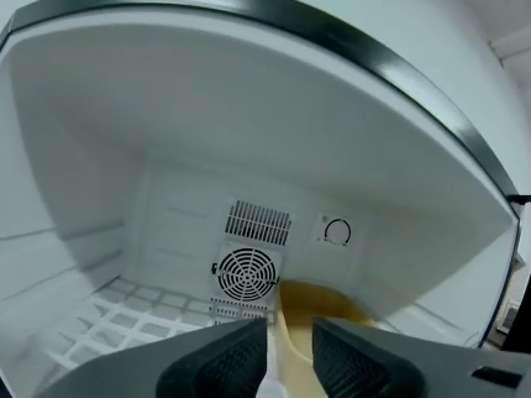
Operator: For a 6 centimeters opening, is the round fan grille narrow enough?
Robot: No.
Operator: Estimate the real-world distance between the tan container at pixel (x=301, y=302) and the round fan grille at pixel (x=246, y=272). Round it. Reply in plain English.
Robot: Best guess: 10 centimeters.
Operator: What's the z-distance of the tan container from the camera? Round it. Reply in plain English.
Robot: That's 28 centimeters.
